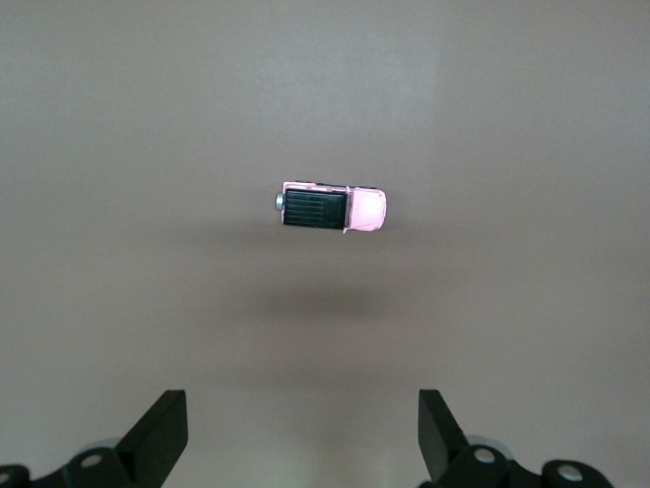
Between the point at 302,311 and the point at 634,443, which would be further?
the point at 634,443

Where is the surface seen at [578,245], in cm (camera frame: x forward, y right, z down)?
(51.4, 32.9, -0.4)

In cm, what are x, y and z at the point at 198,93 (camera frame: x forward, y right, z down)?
(46.5, -15.4, -18.5)

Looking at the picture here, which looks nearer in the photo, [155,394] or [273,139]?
[273,139]

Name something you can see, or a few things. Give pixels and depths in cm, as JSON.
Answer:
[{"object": "pink jeep toy", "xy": [334, 208], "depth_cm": 44.9}]

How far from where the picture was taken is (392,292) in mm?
528

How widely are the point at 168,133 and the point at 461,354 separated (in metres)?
0.483

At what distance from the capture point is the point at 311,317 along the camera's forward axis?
0.536 metres

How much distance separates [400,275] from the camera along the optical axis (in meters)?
0.522

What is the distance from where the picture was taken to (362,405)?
0.568 m

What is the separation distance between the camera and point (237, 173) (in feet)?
1.604

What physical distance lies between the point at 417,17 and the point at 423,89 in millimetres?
79

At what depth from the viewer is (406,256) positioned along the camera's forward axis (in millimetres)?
516

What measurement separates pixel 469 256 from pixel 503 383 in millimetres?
199

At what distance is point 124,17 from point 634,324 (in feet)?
2.493

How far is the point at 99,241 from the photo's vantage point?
50.9cm

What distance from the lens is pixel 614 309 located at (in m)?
0.535

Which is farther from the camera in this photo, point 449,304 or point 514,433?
point 514,433
